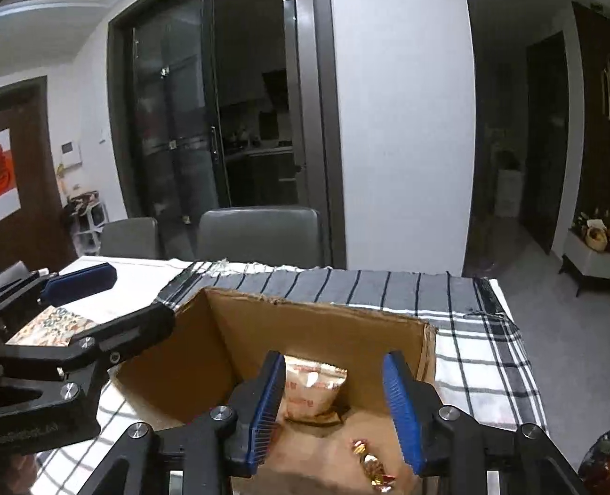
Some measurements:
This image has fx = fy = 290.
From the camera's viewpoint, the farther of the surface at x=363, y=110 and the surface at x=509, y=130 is the surface at x=509, y=130.
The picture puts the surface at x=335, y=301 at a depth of 51 centimetres.
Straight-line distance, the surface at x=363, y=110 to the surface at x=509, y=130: 261 centimetres.
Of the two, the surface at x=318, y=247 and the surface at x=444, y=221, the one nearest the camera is the surface at x=318, y=247.
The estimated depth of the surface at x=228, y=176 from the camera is 355 centimetres.
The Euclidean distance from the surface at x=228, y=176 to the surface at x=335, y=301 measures 336 centimetres.
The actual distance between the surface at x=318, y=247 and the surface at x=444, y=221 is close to 84 centimetres.
